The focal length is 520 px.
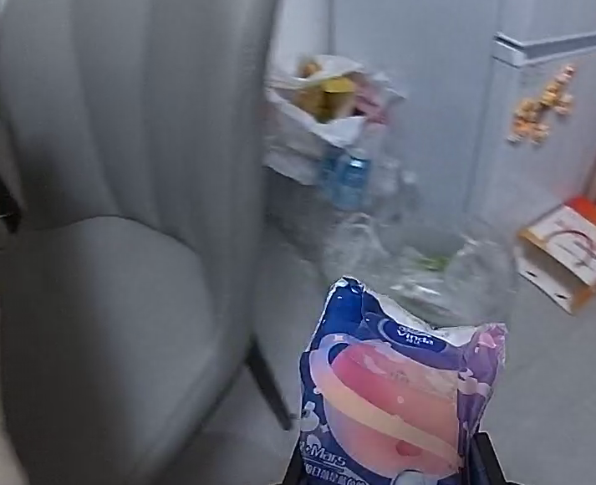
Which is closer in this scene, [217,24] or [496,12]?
[217,24]

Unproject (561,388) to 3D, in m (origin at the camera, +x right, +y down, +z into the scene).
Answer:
(0.527, 0.287, 0.909)

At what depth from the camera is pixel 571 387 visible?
35.69 inches

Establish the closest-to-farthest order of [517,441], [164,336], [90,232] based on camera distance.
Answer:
[164,336], [90,232], [517,441]

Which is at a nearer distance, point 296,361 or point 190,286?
point 190,286

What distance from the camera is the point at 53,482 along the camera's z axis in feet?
1.416

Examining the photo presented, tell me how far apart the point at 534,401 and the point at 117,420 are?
0.783 meters

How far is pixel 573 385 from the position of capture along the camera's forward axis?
90.9 centimetres

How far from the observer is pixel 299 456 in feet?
0.337

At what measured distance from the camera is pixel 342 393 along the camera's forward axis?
0.106 metres

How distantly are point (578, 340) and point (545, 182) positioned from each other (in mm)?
360

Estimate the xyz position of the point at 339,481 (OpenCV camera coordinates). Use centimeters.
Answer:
(0.7, 4.8, 9.5)

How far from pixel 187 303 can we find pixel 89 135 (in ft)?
0.911

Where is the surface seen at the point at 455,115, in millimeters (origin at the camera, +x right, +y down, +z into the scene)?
(292, -249, 935)

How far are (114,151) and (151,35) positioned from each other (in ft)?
0.561

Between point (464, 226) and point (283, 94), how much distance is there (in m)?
0.477

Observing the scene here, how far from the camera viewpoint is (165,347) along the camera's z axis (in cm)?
53.7

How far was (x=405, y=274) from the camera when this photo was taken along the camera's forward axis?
3.002ft

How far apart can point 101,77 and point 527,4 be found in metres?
0.615

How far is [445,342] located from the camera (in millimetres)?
125

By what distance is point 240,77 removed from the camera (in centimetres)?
38.9

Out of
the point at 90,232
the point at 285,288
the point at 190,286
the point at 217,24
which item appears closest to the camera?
the point at 217,24
